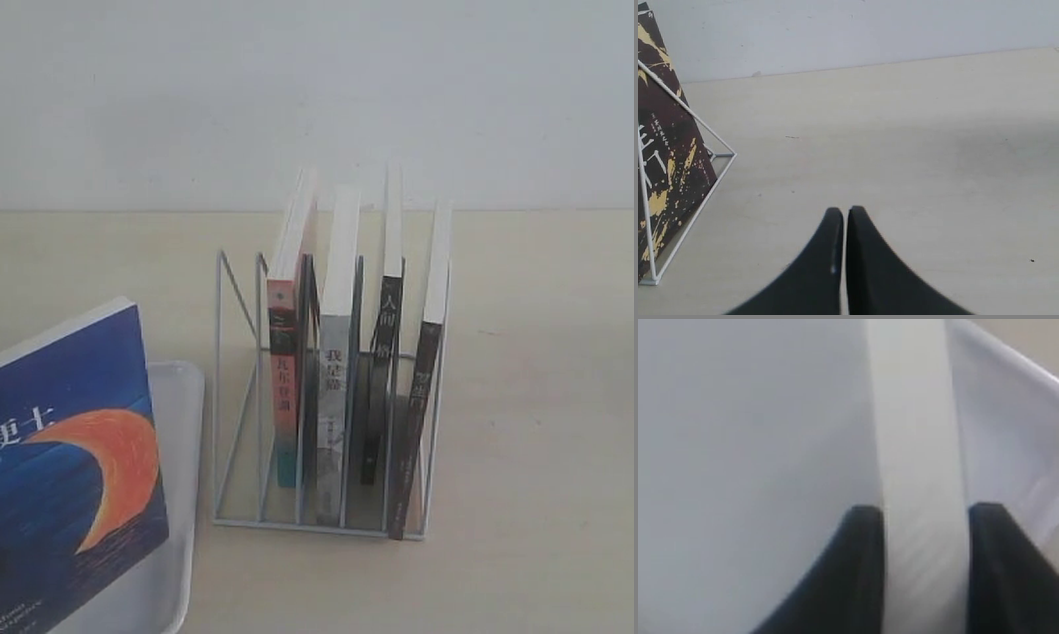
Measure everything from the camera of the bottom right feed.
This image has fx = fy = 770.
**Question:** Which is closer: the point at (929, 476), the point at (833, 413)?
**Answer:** The point at (929, 476).

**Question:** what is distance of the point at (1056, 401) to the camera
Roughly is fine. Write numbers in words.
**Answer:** Three hundred twenty-one millimetres.

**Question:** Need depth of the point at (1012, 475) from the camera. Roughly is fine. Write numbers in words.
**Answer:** Three hundred twenty-two millimetres.

